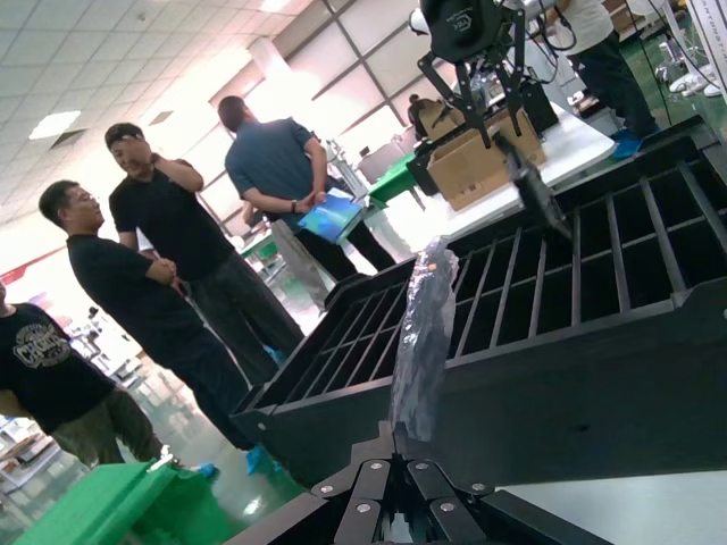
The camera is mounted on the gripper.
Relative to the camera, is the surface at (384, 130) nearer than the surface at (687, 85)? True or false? False
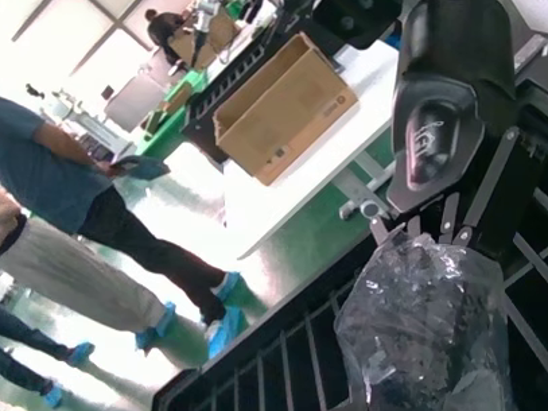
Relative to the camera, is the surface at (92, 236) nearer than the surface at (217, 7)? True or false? True
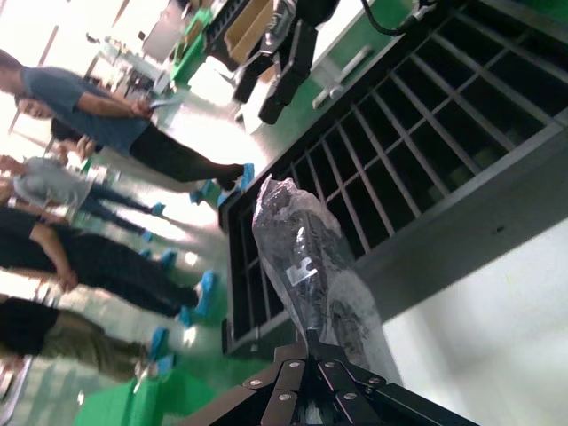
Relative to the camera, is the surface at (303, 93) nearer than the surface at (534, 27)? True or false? False
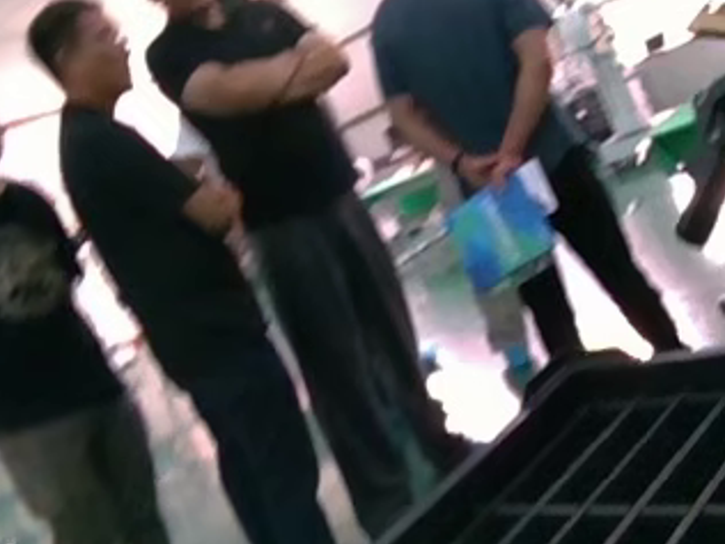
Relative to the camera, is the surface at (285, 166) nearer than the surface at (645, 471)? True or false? False
